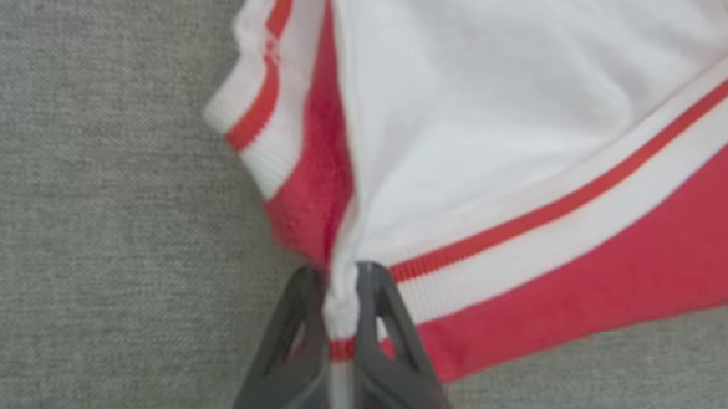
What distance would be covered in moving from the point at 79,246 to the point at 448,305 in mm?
80

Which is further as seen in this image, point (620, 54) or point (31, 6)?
point (620, 54)

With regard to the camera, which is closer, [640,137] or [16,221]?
[16,221]

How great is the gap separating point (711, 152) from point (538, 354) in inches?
2.74

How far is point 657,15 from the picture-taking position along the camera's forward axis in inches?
6.37

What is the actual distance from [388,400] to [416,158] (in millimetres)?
64

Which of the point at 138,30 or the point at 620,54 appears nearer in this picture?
the point at 138,30

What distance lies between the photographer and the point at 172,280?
129 millimetres

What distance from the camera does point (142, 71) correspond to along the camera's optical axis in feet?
0.440

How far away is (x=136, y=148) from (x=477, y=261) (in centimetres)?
7.9

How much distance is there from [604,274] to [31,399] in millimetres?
134

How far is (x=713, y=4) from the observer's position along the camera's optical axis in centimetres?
16.7

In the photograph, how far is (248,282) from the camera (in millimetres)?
133

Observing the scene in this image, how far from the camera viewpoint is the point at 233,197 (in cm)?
13.5

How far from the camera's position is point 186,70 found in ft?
0.449

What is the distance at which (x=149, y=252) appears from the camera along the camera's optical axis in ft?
0.420

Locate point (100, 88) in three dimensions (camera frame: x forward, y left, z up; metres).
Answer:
(0.131, 0.058, 0.026)

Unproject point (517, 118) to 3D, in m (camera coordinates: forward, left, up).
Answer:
(0.141, -0.034, 0.020)

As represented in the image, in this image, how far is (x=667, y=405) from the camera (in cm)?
15.8

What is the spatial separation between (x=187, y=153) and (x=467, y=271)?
0.067 metres

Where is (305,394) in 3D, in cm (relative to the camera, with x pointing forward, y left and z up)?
(7.4, 0.7, -2.4)
